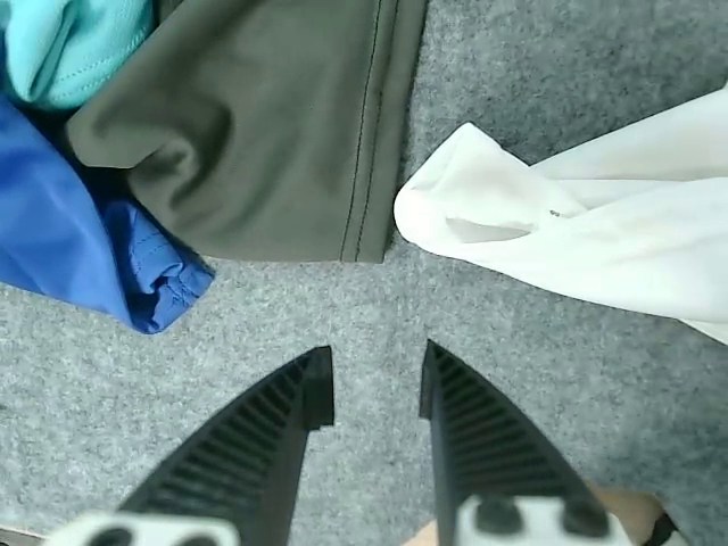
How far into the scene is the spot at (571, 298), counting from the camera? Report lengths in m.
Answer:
The depth is 0.233 m.
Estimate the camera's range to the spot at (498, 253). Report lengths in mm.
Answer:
Its depth is about 209 mm.
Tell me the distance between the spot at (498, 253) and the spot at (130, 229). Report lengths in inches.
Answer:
About 6.7 in, straight-line.
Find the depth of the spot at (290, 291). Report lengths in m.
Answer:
0.255 m from the camera.
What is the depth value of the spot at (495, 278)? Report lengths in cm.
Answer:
The depth is 23.6 cm.
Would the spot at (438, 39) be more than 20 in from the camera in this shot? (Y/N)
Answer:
N.
